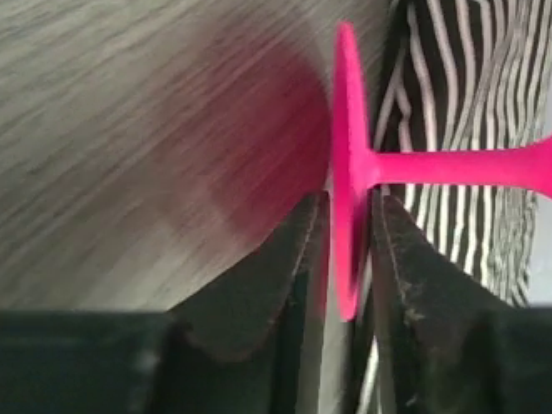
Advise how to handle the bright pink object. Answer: Grip it gently but securely
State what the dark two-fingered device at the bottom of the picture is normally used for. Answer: Gripping and holding objects
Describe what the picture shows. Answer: A dark gripper is at a bright pink object with a thin flat end and a stem, above a greyish surface beside a black-and-white striped cloth.
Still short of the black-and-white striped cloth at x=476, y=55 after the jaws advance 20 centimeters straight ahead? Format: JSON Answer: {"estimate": false}
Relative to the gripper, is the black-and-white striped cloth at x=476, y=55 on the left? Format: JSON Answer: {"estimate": false}
